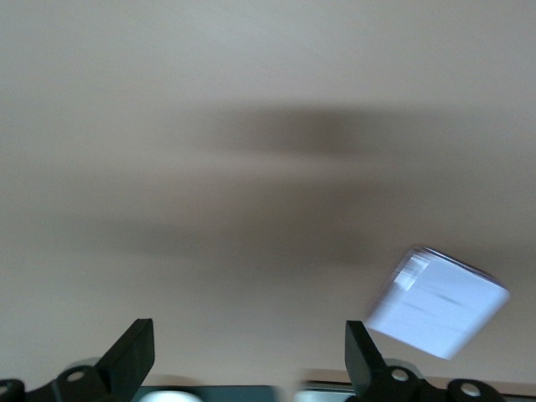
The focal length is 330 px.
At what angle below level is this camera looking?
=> 67°.
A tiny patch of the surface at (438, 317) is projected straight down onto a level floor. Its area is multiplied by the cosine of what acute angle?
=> 2°.
